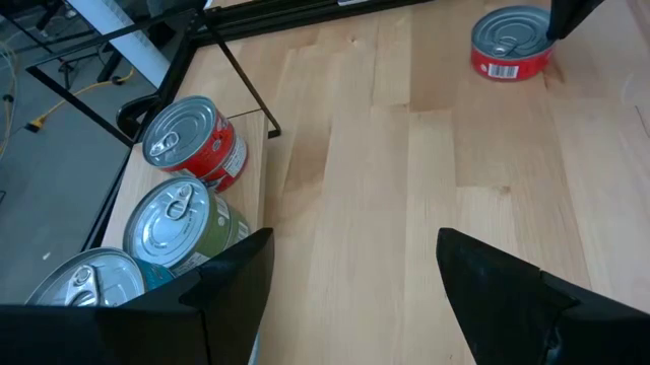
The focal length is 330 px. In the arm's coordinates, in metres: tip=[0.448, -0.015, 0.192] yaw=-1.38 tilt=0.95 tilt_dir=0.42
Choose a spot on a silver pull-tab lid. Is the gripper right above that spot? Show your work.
Silver pull-tab lid: pixel (179, 203)
Going straight down, the gripper lands at: (415, 332)
Gap right in the picture ≈ -0.171 m
Gap up in the picture ≈ 0.093 m
Picture right, in the arm's axes = (cos(yaw), sin(yaw)) = (cos(-1.38), sin(-1.38)) = (0.190, -0.982)
Picture up, in the arm's axes = (-sin(yaw), cos(yaw)) = (0.982, 0.190)
Move = gap right · picture right + gap up · picture up = -0.171 · (0.190, -0.982) + 0.093 · (0.982, 0.190) = (0.059, 0.186) m
New position = tip + move = (0.448, -0.015) + (0.059, 0.186) = (0.507, 0.171) m
Length of the move = √(0.059² + 0.186²) = 0.195 m
Lined up (within 0.02 m)? 0.195 ≥ 0.02, so no
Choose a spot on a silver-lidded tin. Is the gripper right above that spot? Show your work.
Silver-lidded tin: pixel (103, 278)
Going straight down, the gripper lands at: (415, 332)
Gap right in the picture ≈ -0.154 m
Gap up in the picture ≈ 0.011 m
Picture right, in the arm's axes = (cos(yaw), sin(yaw)) = (cos(-1.38), sin(-1.38)) = (0.190, -0.982)
Picture up, in the arm's axes = (-sin(yaw), cos(yaw)) = (0.982, 0.190)
Move = gap right · picture right + gap up · picture up = -0.154 · (0.190, -0.982) + 0.011 · (0.982, 0.190) = (-0.018, 0.153) m
New position = tip + move = (0.448, -0.015) + (-0.018, 0.153) = (0.430, 0.138) m
Length of the move = √((-0.018)² + 0.153²) = 0.154 m
Lined up (within 0.02 m)? 0.154 ≥ 0.02, so no
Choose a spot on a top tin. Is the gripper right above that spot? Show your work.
Top tin: pixel (509, 31)
Going straight down, the gripper lands at: (415, 332)
Gap right in the picture ≈ 0.146 m
Gap up in the picture ≈ 0.290 m
Picture right, in the arm's axes = (cos(yaw), sin(yaw)) = (cos(-1.38), sin(-1.38)) = (0.190, -0.982)
Picture up, in the arm's axes = (-sin(yaw), cos(yaw)) = (0.982, 0.190)
Move = gap right · picture right + gap up · picture up = 0.146 · (0.190, -0.982) + 0.290 · (0.982, 0.190) = (0.313, -0.088) m
New position = tip + move = (0.448, -0.015) + (0.313, -0.088) = (0.761, -0.103) m
Length of the move = √(0.313² + (-0.088)²) = 0.325 m
Lined up (within 0.02 m)? 0.325 ≥ 0.02, so no
